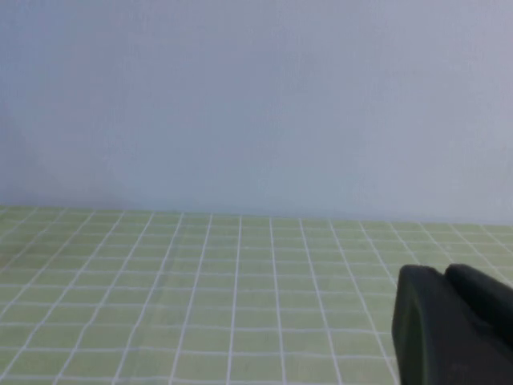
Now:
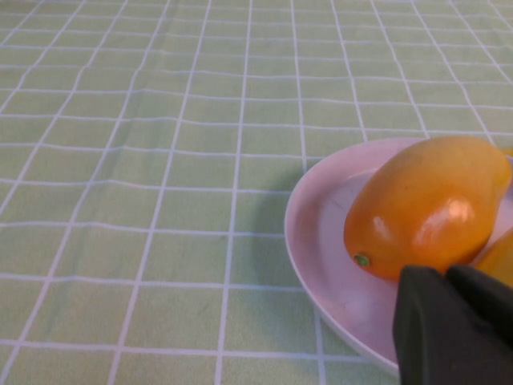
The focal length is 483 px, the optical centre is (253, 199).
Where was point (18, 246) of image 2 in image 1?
out of view
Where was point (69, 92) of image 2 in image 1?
[71, 351]
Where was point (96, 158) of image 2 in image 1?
out of view
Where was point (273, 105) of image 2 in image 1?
[258, 361]
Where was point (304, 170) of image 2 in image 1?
out of view
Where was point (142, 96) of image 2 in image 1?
[137, 354]
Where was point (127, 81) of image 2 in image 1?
[125, 338]
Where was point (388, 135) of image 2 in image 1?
out of view
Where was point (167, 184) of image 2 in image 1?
out of view
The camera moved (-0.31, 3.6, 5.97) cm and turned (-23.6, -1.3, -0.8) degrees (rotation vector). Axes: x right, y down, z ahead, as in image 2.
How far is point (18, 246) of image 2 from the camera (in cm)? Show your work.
Same point in image 1: out of view, so can't triangulate
Estimated depth ≈ 28.0 cm
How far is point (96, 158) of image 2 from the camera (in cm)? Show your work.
Same point in image 1: out of view, so can't triangulate
Estimated depth ≈ 34.3 cm
